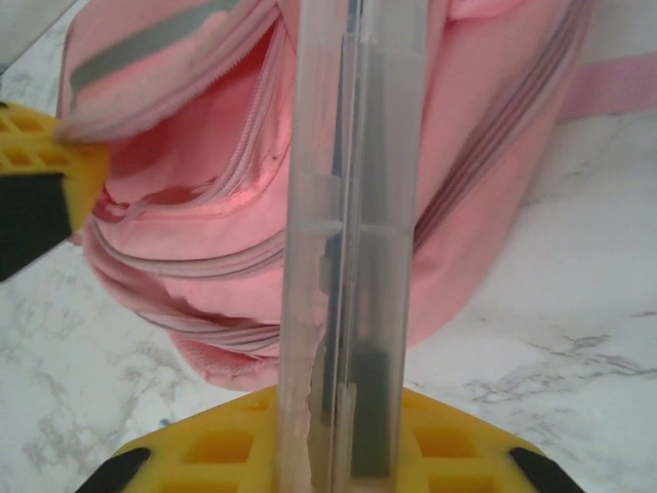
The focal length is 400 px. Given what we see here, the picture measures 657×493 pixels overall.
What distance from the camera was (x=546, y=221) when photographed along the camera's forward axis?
0.21 metres

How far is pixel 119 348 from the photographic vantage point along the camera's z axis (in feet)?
1.35

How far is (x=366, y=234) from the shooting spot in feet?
0.20

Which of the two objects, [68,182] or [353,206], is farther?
[68,182]

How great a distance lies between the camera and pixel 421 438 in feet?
0.23

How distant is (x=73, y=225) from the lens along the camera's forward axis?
143 mm

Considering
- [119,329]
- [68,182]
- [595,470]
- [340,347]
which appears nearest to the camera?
[340,347]

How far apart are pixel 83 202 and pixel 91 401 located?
0.38 m

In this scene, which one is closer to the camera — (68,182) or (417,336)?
(68,182)

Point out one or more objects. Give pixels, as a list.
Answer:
- long transparent strip [354,205]

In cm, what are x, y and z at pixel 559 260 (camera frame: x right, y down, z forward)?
(11.6, 0.7, 20.1)

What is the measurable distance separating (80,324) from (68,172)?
39.2 cm

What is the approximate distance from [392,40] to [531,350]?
0.19 m

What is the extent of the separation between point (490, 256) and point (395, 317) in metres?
0.17

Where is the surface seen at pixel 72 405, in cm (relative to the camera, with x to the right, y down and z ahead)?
(-29.6, 18.2, 45.5)

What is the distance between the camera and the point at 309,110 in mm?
62

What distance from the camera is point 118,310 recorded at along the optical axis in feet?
1.38

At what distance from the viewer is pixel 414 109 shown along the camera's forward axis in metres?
0.06
